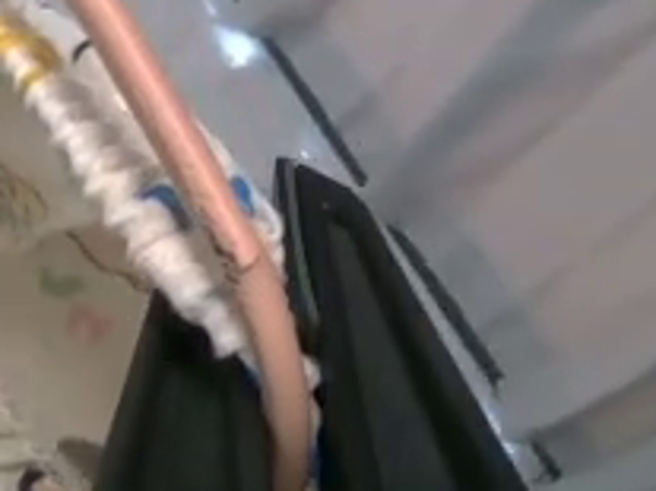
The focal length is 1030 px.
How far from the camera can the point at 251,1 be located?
1743mm

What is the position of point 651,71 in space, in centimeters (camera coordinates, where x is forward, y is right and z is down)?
(139.3, 40.9, -22.6)

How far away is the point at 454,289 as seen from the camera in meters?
1.662

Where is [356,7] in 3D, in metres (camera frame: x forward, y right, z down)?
(1.692, 0.040, -0.389)

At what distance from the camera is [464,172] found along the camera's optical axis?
5.276 feet

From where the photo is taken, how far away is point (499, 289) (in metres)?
1.630

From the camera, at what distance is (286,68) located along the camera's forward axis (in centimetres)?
178.1

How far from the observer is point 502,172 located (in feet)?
5.205

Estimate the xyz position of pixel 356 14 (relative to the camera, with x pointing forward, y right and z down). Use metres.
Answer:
(1.693, 0.040, -0.379)

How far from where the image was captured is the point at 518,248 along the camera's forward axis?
1.604 m

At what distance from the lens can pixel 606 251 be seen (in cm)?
150.8

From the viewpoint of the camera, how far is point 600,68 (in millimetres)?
1438
